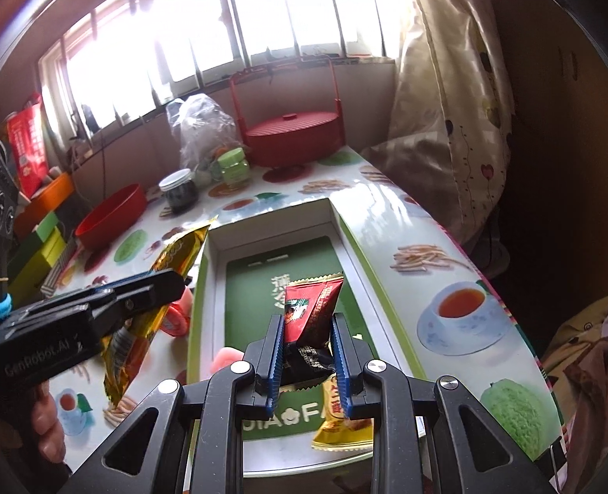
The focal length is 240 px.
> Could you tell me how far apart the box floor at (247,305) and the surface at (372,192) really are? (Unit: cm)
I get 22.9 centimeters.
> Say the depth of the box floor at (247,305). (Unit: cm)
Estimated at 21.4 centimeters.
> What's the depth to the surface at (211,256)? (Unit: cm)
25.0 centimeters or so.
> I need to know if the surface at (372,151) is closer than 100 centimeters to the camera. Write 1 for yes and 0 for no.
1
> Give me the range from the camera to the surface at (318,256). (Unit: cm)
Close to 24.6 centimeters.
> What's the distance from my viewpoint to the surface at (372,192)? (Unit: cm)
Roughly 32.5 centimeters from the viewpoint.
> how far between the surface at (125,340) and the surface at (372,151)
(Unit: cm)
Around 71.5 centimeters, point to point.
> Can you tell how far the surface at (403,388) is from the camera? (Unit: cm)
Roughly 6.2 centimeters from the viewpoint.
